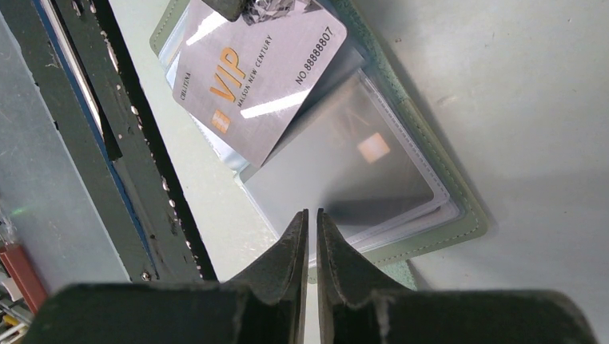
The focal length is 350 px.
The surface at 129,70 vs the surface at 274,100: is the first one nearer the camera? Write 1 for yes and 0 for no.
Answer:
0
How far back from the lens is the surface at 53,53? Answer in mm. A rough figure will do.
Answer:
250 mm.
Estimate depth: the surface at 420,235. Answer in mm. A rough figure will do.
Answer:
137 mm.
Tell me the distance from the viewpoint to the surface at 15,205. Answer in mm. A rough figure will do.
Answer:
463 mm.
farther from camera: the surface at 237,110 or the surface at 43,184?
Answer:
The surface at 43,184.
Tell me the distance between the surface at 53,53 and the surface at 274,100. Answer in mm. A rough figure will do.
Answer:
210 mm.
